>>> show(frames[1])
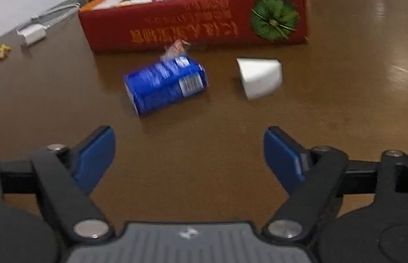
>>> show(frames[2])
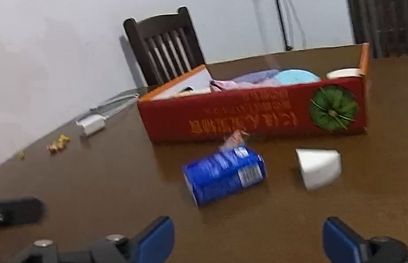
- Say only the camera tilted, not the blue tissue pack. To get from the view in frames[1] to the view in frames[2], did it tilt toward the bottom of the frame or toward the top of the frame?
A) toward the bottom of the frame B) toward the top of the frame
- B
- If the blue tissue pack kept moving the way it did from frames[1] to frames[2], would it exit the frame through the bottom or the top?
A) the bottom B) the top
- A
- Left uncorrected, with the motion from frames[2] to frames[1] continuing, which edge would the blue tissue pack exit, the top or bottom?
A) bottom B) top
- B
